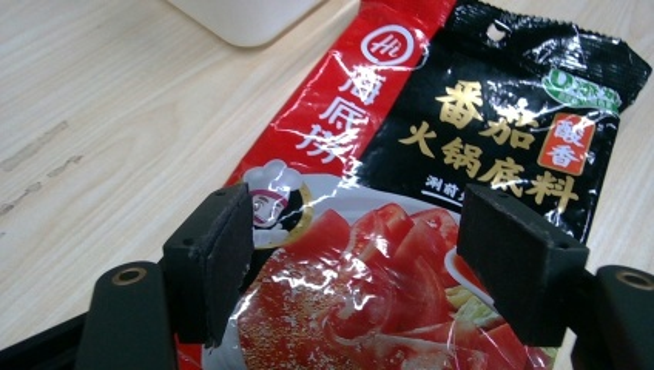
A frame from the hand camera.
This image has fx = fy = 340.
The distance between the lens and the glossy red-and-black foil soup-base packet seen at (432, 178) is 0.149 meters.
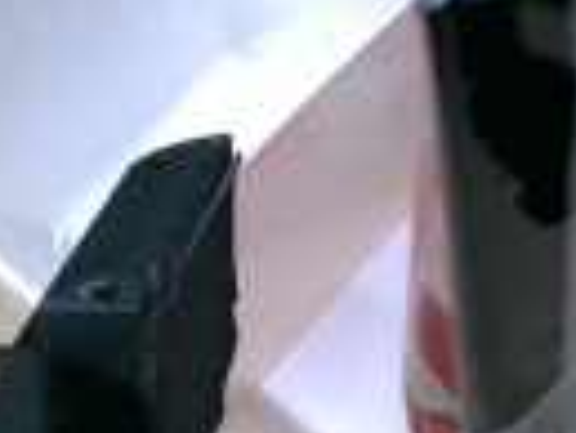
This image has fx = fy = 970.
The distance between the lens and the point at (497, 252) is 0.101 meters.
